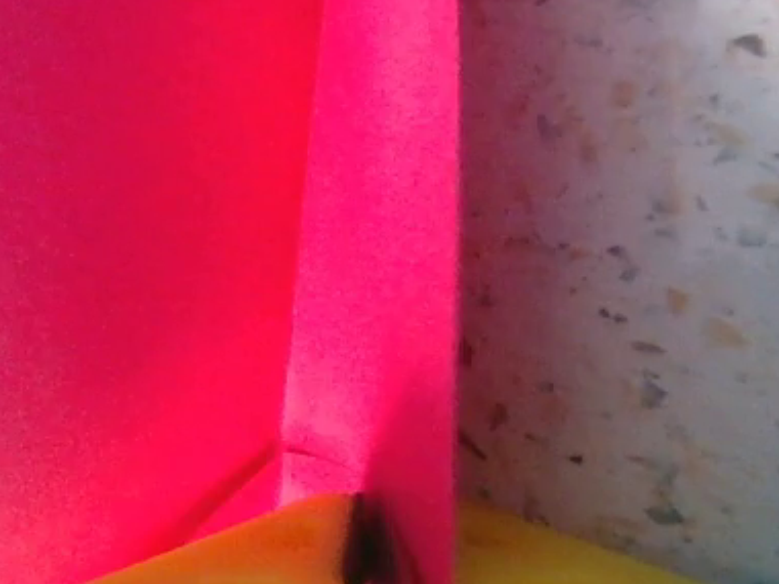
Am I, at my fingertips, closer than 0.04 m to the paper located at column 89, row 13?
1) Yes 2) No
2) No
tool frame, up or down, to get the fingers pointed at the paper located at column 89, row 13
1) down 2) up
2) up
